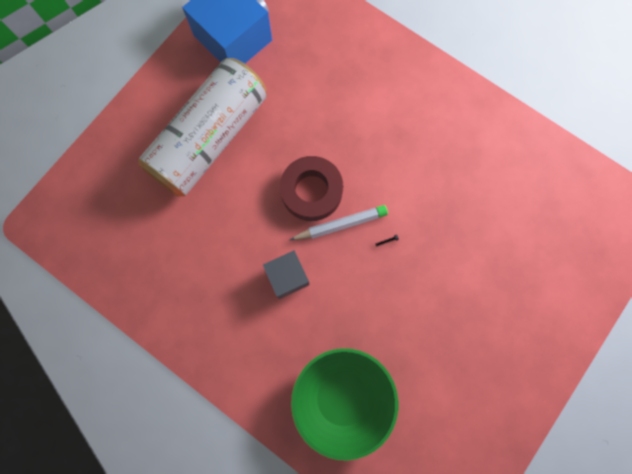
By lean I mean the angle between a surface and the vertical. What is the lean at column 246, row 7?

90°

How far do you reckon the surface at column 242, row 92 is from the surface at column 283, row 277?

175 mm

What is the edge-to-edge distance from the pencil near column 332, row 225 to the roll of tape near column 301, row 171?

5 mm

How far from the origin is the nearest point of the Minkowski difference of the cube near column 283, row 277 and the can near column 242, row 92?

100 mm

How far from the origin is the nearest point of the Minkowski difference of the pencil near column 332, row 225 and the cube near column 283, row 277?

14 mm

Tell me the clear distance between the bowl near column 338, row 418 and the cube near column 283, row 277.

61 mm

